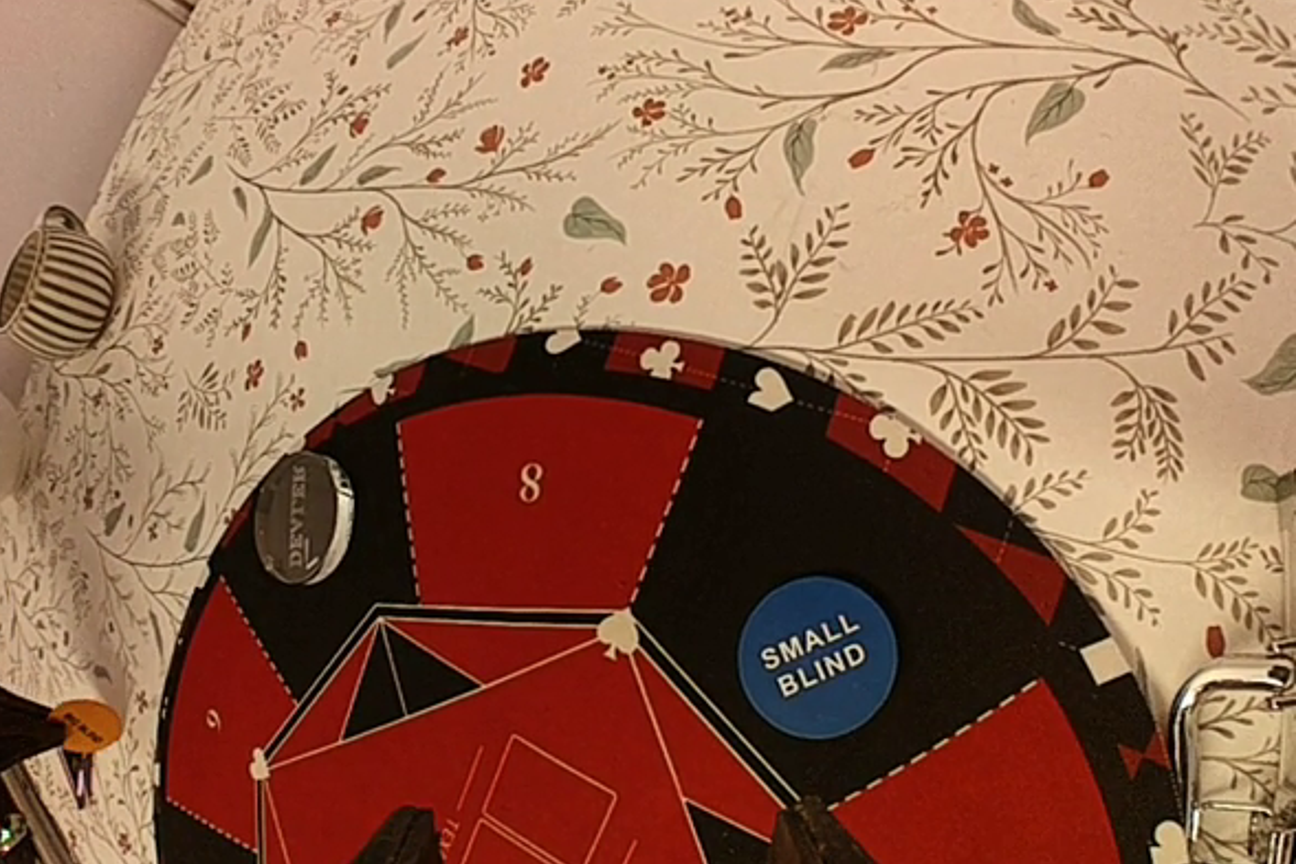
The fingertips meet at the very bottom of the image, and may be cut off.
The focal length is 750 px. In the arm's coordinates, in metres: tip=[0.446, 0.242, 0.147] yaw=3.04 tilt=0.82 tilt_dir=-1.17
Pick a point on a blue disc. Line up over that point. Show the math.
Blue disc: pixel (819, 656)
Going straight down, the gripper lands at: (806, 727)
Offset right in the image ~ 0.005 m
Offset up in the image ~ 0.022 m
Image right, in the arm's axes = (cos(yaw), sin(yaw)) = (cos(3.04), sin(3.04)) = (-0.995, 0.101)
Image up, in the arm's axes = (-sin(yaw), cos(yaw)) = (-0.101, -0.995)
Move = offset right * image right + offset up * image up = 0.005 * (-0.995, 0.101) + 0.022 * (-0.101, -0.995) = (-0.007, -0.021) m
Goal = tip + move = (0.446, 0.242) + (-0.007, -0.021) = (0.439, 0.221) m
Distance to move = sqrt((-0.007)**2 + (-0.021)**2) = 0.022 m
Already lined up (within 0.02 m)? 0.022 >= 0.02, so no
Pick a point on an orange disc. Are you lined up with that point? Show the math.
Orange disc: pixel (95, 724)
Going straight down, the gripper lands at: (806, 727)
Offset right in the image ~ -0.412 m
Offset up in the image ~ -0.034 m
Image right, in the arm's axes = (cos(yaw), sin(yaw)) = (cos(3.04), sin(3.04)) = (-0.995, 0.101)
Image up, in the arm's axes = (-sin(yaw), cos(yaw)) = (-0.101, -0.995)
Move = offset right * image right + offset up * image up = -0.412 * (-0.995, 0.101) + (-0.034) * (-0.101, -0.995) = (0.413, -0.008) m
Goal = tip + move = (0.446, 0.242) + (0.413, -0.008) = (0.859, 0.234) m
Distance to move = sqrt(0.413**2 + (-0.008)**2) = 0.413 m
Lined up (within 0.02 m)? 0.413 >= 0.02, so no
